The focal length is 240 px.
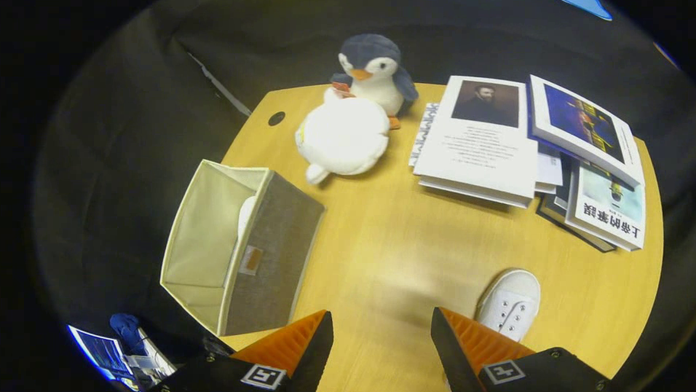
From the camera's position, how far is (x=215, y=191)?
0.397m

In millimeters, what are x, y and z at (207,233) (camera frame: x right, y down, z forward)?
(-272, 72, 395)

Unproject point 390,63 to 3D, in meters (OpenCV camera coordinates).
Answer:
(0.055, -0.235, 0.308)

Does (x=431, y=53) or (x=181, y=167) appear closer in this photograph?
(x=431, y=53)

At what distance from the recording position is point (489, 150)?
0.898 feet

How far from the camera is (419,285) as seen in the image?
1.045 feet

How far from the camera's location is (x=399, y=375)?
10.11 inches

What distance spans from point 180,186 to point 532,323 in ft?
3.831

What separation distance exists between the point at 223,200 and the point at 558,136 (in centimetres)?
56.1

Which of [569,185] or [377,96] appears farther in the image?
[377,96]

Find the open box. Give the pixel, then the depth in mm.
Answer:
(239, 247), 252 mm

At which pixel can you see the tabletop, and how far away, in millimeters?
(388, 254), 359 millimeters

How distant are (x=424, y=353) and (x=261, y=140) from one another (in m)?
0.663

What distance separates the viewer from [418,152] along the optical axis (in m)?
0.373

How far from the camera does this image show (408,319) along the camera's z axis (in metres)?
0.299

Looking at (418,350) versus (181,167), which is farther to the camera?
(181,167)

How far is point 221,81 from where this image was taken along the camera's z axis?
0.773 meters

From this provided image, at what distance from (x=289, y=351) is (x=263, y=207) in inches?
8.68

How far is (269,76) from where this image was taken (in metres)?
0.687
